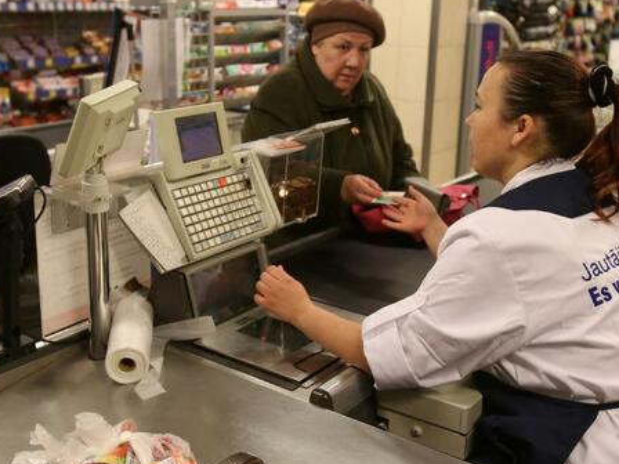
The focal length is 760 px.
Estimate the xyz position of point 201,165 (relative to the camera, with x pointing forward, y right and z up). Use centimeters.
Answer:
(167, -24, 15)

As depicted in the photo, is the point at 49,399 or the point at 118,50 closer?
the point at 49,399

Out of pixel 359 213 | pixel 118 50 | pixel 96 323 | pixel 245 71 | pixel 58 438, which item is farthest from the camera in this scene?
pixel 245 71

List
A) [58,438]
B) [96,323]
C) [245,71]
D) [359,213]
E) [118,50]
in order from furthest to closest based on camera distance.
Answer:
1. [245,71]
2. [118,50]
3. [359,213]
4. [96,323]
5. [58,438]

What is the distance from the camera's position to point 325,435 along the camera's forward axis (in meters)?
1.34

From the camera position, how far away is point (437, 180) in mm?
5385

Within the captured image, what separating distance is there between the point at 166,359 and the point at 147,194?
0.35m

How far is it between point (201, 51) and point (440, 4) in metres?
1.55

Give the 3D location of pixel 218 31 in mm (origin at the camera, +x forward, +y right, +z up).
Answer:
(4865, -577, 1282)

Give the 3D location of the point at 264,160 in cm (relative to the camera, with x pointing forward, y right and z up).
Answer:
(186, -11, 17)

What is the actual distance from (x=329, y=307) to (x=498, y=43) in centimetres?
399

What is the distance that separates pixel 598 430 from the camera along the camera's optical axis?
56.2 inches

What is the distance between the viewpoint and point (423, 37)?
16.2ft

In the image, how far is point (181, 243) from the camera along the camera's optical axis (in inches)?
62.5

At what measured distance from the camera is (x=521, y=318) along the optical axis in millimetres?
1367

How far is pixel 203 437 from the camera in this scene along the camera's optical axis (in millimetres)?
1332

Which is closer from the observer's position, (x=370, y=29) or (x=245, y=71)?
(x=370, y=29)

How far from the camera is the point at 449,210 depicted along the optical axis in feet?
7.61

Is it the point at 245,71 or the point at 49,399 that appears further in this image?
the point at 245,71

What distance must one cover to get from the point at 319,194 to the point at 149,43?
1.55 meters

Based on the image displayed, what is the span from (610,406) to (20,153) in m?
2.72

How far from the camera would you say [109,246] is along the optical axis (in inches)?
64.5

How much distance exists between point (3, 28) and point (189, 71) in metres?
1.84
